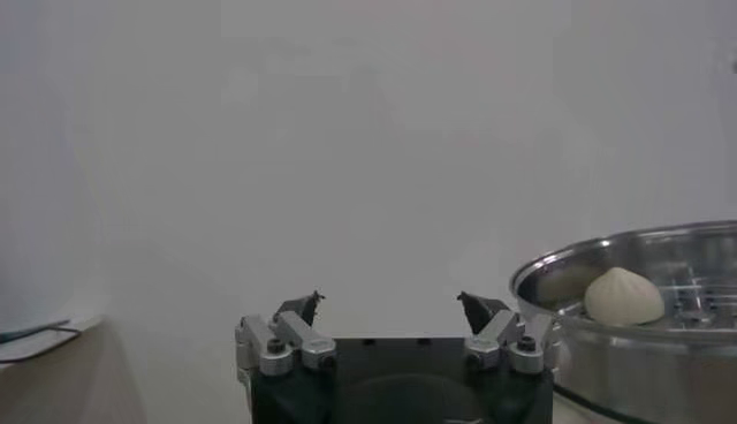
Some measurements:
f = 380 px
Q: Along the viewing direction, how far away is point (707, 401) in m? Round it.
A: 0.24 m
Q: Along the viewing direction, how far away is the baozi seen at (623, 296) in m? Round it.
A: 0.40 m
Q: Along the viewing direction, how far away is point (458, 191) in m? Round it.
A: 0.64 m
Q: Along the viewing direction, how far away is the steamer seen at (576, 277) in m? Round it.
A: 0.45 m
